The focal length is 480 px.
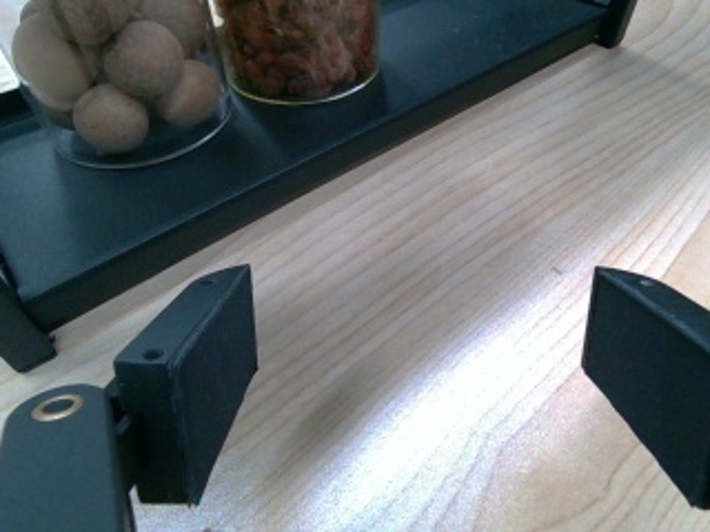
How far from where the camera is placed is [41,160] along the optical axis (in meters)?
0.22

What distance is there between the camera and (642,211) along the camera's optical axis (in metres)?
0.20

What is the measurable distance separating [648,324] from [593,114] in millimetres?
211

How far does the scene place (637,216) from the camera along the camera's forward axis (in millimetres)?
200

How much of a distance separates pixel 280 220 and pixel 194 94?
6.3 cm

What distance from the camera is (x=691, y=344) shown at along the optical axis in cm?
6.9

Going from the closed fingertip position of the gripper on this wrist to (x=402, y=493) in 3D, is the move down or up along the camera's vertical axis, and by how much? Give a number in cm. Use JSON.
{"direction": "down", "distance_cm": 5.5}

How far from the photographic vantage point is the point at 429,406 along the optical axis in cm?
14.7

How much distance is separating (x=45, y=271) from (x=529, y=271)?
0.584 ft

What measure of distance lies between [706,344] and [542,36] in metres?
0.28

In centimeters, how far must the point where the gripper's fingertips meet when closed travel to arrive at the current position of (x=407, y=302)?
6.1

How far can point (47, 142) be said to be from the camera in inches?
8.97

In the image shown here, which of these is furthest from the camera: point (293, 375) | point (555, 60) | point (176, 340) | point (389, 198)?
point (555, 60)

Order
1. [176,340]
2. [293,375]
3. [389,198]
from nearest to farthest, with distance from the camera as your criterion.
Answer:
[176,340] → [293,375] → [389,198]

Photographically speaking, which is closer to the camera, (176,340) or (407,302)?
(176,340)

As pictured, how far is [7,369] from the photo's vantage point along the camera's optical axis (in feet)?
0.53

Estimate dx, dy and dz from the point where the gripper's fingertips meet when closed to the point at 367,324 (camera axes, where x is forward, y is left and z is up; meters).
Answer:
(0.055, 0.011, -0.013)

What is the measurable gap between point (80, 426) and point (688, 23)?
424 mm

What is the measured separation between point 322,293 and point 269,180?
0.05 metres

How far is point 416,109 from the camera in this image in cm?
23.2

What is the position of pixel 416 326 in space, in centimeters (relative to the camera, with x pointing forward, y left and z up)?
(16.7, -2.1, -2.1)

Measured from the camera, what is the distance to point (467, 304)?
0.566 ft

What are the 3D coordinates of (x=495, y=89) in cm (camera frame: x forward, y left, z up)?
(26.7, -7.9, 9.9)

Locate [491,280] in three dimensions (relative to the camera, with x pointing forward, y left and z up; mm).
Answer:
(179, -51, -5)

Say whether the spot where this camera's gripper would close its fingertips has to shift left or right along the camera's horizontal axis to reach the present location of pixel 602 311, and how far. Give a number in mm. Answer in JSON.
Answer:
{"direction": "right", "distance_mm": 35}

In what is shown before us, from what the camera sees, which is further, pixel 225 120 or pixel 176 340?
pixel 225 120

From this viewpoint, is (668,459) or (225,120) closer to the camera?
(668,459)
